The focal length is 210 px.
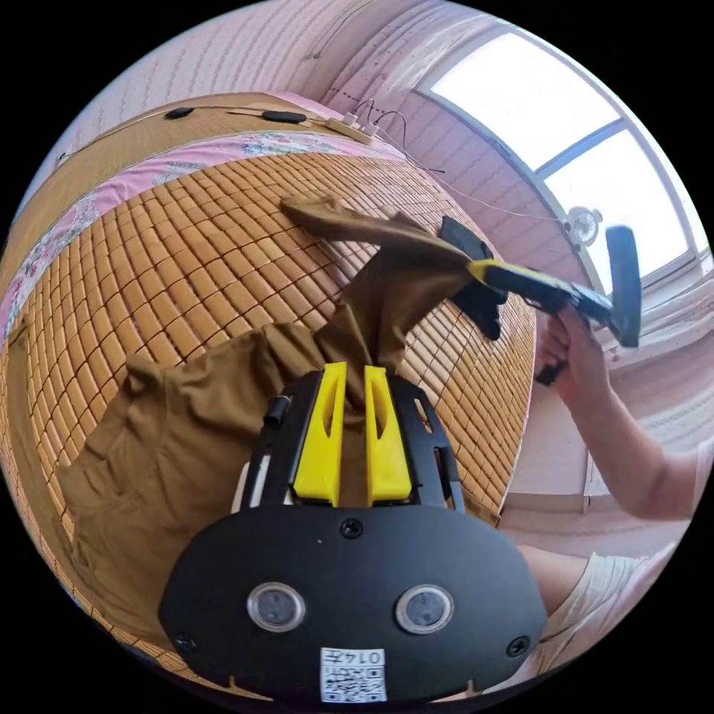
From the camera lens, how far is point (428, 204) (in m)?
0.44

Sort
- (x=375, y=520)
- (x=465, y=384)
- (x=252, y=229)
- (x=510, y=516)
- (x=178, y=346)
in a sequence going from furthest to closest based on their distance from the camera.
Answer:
(x=510, y=516)
(x=465, y=384)
(x=252, y=229)
(x=178, y=346)
(x=375, y=520)

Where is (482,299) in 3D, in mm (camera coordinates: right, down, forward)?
(218, -116, 327)

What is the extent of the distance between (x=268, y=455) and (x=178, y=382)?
0.411 feet

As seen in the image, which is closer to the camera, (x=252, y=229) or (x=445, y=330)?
(x=252, y=229)

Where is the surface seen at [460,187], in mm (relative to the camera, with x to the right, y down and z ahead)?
(547, -967, 819)

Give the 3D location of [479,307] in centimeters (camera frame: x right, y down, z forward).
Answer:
(21.4, -10.2, 33.3)

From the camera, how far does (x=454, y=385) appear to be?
0.905ft

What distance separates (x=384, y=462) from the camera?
69 millimetres

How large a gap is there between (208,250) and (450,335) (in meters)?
0.34

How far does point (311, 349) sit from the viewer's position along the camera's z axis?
0.19m

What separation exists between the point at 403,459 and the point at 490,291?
376 mm

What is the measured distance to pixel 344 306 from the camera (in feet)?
0.69

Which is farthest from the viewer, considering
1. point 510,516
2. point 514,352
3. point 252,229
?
point 510,516

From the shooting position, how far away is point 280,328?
18.2 cm

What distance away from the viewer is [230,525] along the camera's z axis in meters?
0.04

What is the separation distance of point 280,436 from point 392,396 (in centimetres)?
5.3

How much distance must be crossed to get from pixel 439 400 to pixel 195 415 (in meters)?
0.26

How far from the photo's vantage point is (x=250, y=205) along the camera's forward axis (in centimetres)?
20.3

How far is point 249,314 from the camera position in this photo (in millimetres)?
175

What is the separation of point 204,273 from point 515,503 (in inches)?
57.40

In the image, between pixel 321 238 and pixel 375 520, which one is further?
pixel 321 238

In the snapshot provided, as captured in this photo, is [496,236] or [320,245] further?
[496,236]
